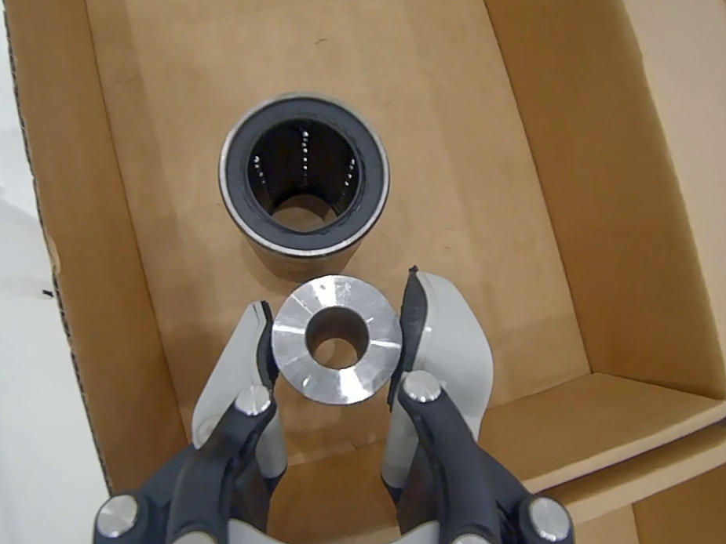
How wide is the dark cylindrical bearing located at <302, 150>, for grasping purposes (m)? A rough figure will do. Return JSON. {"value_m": 0.05}
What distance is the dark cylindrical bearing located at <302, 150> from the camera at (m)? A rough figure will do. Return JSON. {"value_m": 0.13}
